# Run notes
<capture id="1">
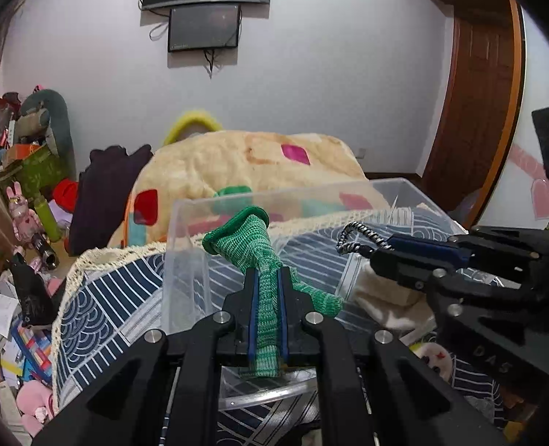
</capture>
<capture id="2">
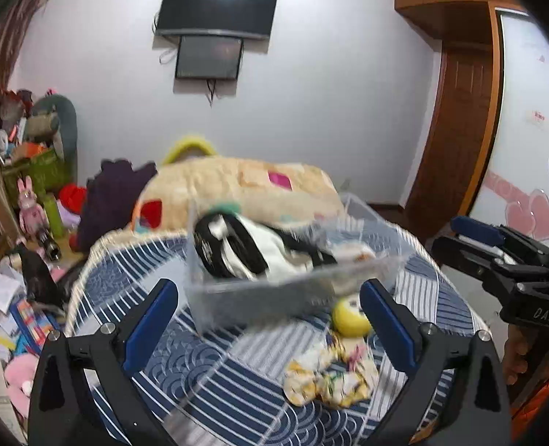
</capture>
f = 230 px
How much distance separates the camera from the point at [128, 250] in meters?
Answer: 0.276
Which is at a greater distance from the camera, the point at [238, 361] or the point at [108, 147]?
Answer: point at [108, 147]
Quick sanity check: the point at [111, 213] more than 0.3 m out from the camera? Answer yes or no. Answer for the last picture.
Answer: yes
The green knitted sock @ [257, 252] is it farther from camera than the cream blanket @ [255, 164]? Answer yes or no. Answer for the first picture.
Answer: no
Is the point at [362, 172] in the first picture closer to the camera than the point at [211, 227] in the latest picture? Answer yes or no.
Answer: no
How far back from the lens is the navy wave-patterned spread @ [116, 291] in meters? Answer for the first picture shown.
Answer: 0.183
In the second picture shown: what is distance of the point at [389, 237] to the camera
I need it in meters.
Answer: 0.277
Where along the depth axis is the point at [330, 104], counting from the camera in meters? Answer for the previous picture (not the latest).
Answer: 1.394
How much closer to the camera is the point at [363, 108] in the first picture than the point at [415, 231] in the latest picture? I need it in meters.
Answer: 0.506
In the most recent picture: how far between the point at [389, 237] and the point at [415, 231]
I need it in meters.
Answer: 2.129
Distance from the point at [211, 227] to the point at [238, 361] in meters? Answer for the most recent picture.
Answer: 0.132
